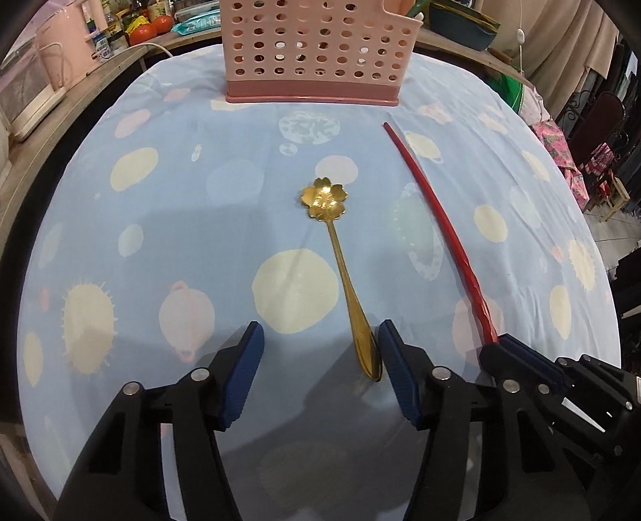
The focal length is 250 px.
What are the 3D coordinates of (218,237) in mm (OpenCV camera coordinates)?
(-61, -14, 142)

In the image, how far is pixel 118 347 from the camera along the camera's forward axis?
0.107 meters

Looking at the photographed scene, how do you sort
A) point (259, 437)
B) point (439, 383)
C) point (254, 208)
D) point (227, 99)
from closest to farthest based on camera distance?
point (439, 383) < point (259, 437) < point (254, 208) < point (227, 99)

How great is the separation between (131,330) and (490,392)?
0.582 ft

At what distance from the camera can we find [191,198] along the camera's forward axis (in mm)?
153

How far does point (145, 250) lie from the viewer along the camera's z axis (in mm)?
134

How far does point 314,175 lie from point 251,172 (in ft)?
0.144

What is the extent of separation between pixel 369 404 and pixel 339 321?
4.6 cm

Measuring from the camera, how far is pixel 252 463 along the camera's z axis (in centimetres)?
9.2

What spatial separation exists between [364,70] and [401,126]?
69 mm

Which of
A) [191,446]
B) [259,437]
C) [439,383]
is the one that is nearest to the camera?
[191,446]

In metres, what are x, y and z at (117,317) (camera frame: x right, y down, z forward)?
(-0.125, 0.035, 0.114)

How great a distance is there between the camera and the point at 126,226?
0.140 meters

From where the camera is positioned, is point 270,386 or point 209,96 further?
point 209,96

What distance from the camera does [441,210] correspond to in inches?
6.33

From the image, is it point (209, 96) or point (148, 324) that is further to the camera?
point (209, 96)

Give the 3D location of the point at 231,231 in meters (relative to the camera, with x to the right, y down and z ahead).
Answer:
(-0.053, -0.017, 0.144)

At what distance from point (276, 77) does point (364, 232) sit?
174mm

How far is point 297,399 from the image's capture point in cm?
10.9

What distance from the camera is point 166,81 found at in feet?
0.764

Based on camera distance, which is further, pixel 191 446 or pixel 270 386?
pixel 270 386

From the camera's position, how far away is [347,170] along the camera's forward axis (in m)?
0.170

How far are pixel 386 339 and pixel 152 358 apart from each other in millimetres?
124
